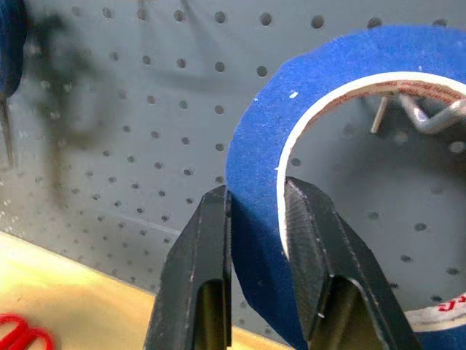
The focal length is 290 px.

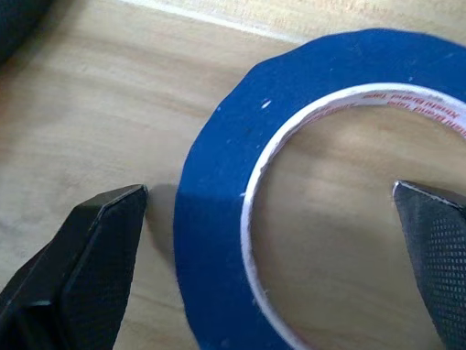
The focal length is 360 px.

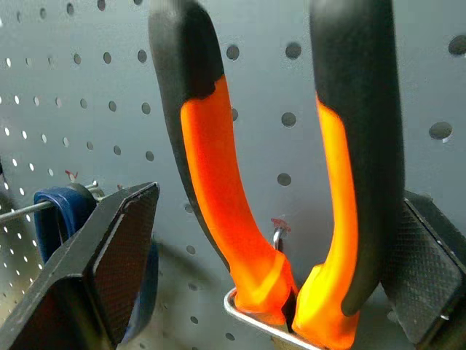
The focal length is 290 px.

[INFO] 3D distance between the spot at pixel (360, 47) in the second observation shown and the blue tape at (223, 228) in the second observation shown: 6.4 cm
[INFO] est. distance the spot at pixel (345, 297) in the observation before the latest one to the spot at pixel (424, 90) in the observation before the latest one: 6.2 cm
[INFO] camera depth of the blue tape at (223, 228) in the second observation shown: 9.5 cm
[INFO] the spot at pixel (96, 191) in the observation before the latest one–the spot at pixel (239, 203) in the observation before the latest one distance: 4.3 cm
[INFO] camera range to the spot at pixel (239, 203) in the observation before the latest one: 9.6 cm
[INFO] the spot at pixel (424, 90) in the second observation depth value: 9.9 cm
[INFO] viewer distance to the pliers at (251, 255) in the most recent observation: 8.1 cm
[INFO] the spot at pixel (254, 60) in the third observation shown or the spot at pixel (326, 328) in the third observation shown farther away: the spot at pixel (254, 60) in the third observation shown
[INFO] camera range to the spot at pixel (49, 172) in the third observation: 20.8 cm
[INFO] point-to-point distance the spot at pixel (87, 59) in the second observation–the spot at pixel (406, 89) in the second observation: 9.5 cm
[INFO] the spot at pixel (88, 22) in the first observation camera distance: 19.6 cm
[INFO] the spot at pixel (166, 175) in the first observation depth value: 22.9 cm
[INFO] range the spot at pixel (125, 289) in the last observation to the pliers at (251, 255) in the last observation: 3.4 cm
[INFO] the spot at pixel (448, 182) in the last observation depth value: 10.0 cm
